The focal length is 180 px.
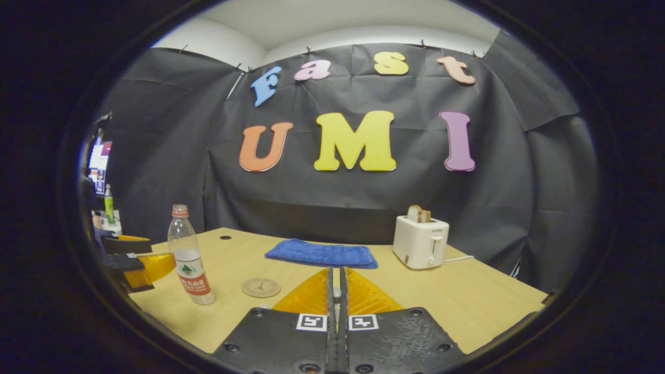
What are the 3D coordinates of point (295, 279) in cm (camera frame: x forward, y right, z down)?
(41.0, -10.0, 27.6)

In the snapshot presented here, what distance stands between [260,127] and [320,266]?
92.0 cm

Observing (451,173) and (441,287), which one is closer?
(441,287)

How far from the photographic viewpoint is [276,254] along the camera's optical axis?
547mm

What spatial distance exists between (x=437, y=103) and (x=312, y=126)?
64.6cm

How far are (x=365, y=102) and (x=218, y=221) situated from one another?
1.208 metres

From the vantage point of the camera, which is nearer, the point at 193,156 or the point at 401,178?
the point at 401,178

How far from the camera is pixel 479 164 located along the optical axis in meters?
0.595

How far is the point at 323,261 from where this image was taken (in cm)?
51.6

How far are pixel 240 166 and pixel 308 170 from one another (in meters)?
0.458

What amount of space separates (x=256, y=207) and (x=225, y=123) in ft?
2.450

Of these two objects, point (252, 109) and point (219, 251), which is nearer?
point (219, 251)

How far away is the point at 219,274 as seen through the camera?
36.2cm

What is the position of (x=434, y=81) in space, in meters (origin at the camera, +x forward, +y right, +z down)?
(0.673, 0.531, -0.652)

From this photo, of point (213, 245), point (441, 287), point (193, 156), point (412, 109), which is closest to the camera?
point (441, 287)

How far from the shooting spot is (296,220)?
2.802 ft

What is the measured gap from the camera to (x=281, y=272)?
444mm

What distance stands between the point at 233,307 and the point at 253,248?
1.362ft

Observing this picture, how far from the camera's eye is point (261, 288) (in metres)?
0.327

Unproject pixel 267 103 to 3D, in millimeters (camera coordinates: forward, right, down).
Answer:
(982, -411, -621)

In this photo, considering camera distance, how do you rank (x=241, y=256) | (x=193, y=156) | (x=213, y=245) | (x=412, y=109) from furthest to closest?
(x=193, y=156) > (x=412, y=109) > (x=213, y=245) > (x=241, y=256)

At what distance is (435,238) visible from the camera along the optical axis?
0.433m

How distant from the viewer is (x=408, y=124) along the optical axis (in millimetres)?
720
